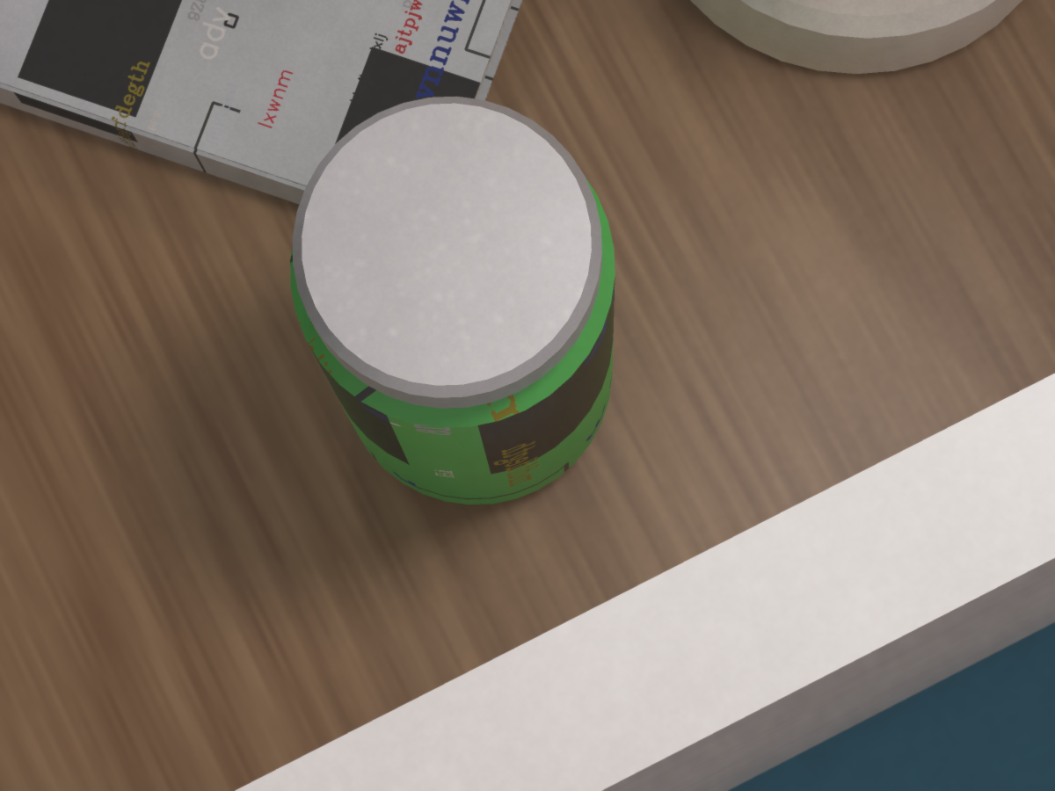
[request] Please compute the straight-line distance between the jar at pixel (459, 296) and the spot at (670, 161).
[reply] 15.3 centimeters.
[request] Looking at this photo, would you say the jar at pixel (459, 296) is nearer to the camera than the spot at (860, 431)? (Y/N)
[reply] Y.
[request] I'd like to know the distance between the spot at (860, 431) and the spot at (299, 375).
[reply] 13.5 centimeters.
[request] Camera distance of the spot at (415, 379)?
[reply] 48.1 centimeters.
